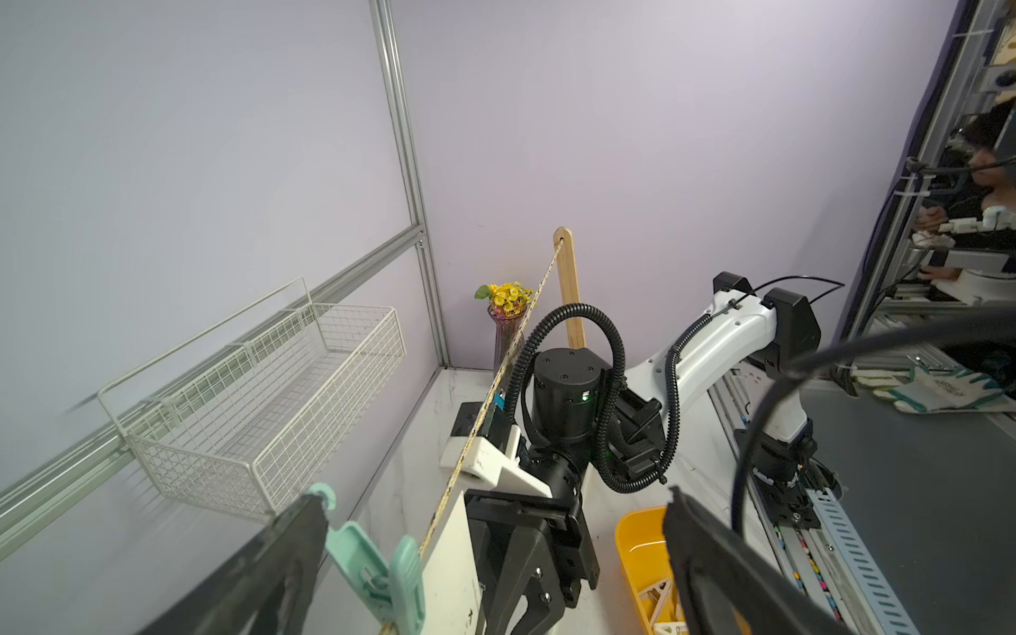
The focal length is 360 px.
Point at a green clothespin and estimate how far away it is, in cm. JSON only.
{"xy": [386, 585], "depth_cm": 13.9}
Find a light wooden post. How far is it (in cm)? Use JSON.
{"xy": [566, 259], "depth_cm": 52.4}
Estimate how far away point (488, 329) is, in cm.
101.7
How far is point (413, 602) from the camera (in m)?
0.139
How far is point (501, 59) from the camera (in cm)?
72.7
